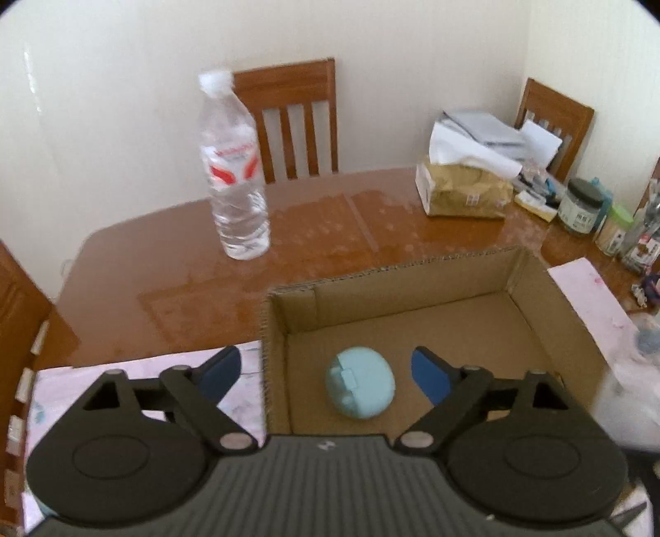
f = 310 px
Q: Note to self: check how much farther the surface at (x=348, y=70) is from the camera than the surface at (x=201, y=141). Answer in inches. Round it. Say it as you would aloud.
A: Twenty-five inches
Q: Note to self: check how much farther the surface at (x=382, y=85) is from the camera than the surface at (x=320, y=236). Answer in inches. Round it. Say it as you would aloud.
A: Twenty-three inches
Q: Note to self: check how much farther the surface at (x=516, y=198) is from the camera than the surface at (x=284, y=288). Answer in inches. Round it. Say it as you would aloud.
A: Eight inches
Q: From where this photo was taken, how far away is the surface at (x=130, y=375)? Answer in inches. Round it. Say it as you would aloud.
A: Ten inches
